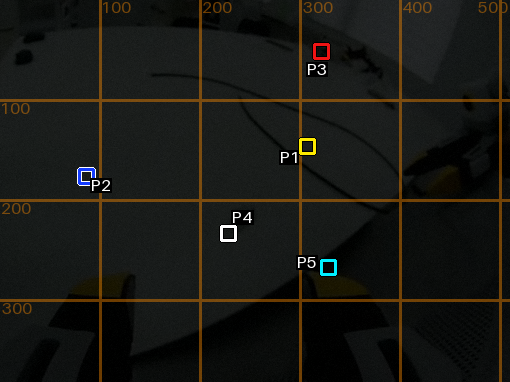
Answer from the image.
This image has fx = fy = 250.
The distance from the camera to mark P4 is 30.5 cm.
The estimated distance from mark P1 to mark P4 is 28.7 cm.
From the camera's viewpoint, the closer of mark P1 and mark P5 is mark P5.
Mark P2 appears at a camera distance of 28.2 cm.
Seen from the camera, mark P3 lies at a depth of 141.1 cm.
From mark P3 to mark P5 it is 150.2 cm.
